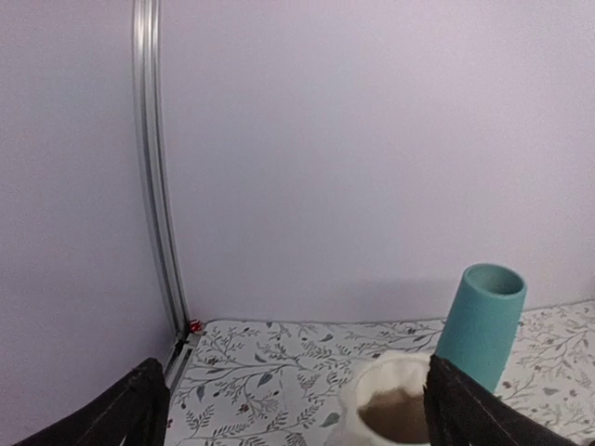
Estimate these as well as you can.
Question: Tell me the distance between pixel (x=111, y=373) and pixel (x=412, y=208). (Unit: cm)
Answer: 49.6 cm.

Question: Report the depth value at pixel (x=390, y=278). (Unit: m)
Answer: 0.512 m.

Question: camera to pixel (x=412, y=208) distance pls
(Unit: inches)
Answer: 18.5 in.

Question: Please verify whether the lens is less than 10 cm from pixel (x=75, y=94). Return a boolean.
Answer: False

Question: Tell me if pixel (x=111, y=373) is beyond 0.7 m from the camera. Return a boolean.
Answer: False

